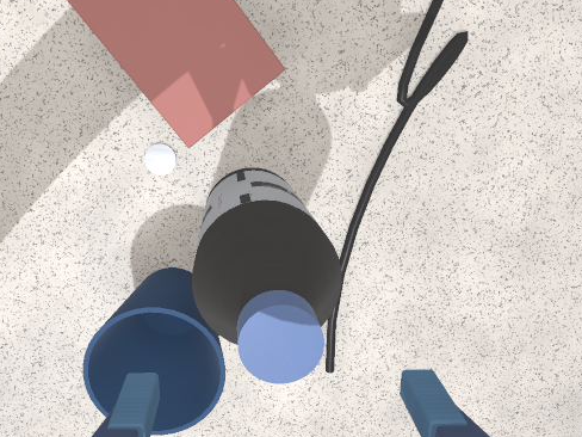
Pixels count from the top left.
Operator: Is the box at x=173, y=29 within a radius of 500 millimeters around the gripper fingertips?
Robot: yep
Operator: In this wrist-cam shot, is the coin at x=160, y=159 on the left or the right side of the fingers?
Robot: left
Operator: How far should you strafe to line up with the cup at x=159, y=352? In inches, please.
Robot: 2.8 inches left
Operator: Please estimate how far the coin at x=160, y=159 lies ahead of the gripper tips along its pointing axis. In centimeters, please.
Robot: around 21.7 centimeters
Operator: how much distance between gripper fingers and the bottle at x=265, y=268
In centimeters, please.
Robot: around 5.7 centimeters
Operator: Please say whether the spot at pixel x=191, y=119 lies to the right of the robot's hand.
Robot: nope
